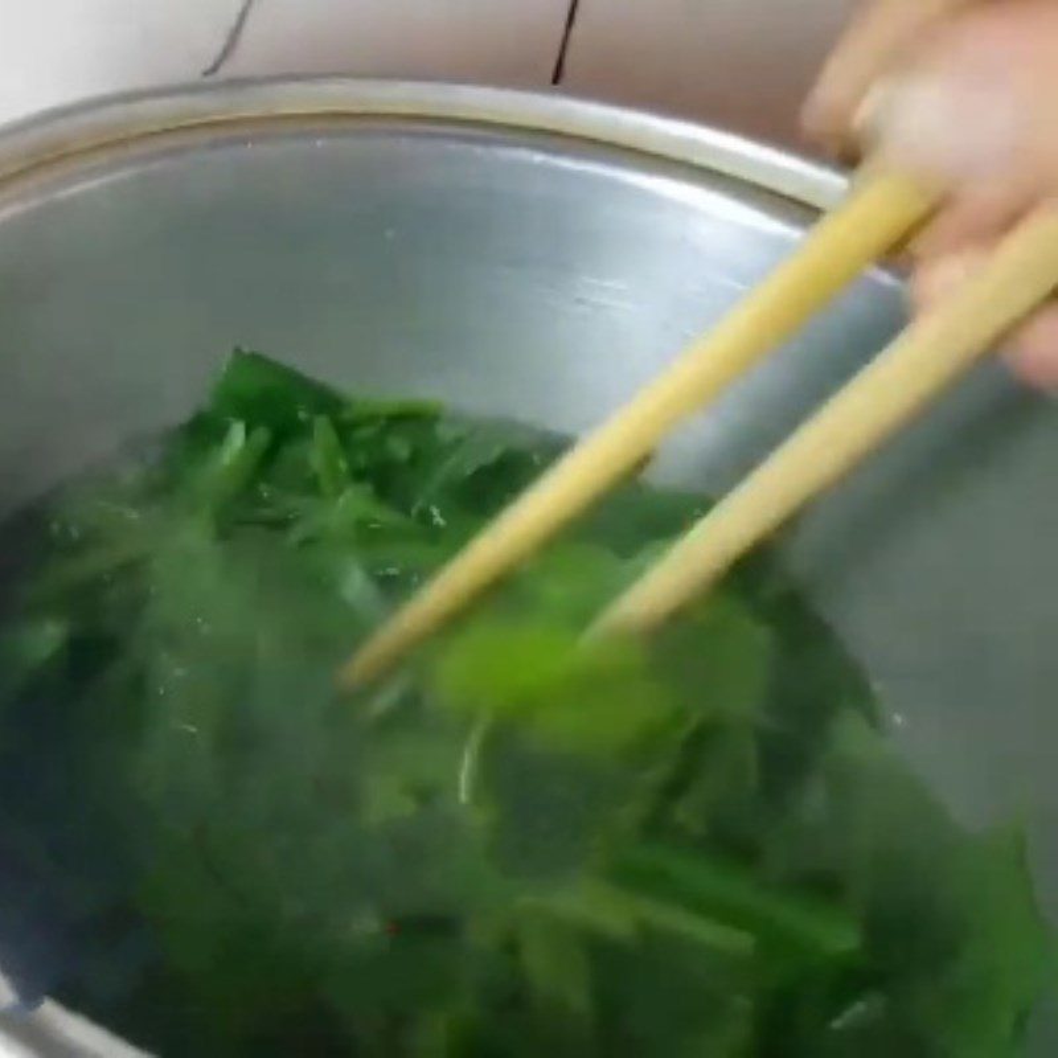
Give your best guess for how wide the wooden chopstick located at (x=663, y=405) is. Measure in centimeters. 0.8
Depth reading at the wooden chopstick located at (x=663, y=405)? Measure in centimeters. 52.4
